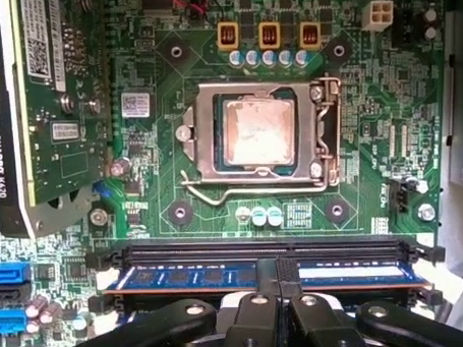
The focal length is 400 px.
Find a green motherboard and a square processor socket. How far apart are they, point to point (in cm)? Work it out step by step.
Green motherboard: at (174, 106), depth: about 18.8 cm
Square processor socket: at (257, 123), depth: about 18.4 cm
Gap in the image plane: about 4.0 cm
Depth gap = 18.8 - 18.4 = 0.4 cm
Straight-line distance = sqrt(gap in the image plane^2 + depth gap^2) = sqrt(4.0^2 + 0.4^2) = 4.0 cm
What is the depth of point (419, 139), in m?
0.19
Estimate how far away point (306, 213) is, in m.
0.19
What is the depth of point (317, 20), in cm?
18.4
